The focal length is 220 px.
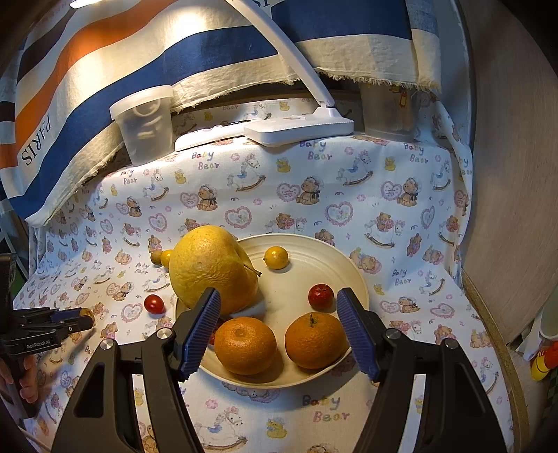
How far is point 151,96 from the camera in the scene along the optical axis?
0.663ft

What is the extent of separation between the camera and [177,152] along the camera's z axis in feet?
0.882

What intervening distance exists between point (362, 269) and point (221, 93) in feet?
1.040

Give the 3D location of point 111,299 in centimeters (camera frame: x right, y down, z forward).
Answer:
(-24.4, 9.3, 22.9)

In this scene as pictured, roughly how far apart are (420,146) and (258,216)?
0.235 m

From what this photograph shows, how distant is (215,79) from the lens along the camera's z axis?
231mm

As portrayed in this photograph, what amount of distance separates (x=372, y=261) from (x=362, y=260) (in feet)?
0.050

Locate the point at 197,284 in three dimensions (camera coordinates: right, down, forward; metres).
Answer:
(-0.066, 0.039, 0.161)

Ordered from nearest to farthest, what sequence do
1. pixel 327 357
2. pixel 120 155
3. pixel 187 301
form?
1. pixel 327 357
2. pixel 187 301
3. pixel 120 155

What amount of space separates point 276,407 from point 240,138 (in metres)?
0.305

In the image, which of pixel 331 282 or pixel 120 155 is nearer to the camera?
pixel 331 282

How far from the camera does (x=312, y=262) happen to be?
0.828 feet

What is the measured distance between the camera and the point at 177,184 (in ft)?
0.826

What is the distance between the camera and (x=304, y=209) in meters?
0.269

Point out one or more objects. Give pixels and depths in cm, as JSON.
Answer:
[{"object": "plate", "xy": [314, 254], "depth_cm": 25.8}, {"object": "pomelo", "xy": [209, 265], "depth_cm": 16.2}]

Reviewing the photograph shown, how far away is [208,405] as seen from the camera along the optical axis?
5.12 inches

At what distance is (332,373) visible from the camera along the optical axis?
15.0cm

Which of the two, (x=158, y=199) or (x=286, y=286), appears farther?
(x=158, y=199)
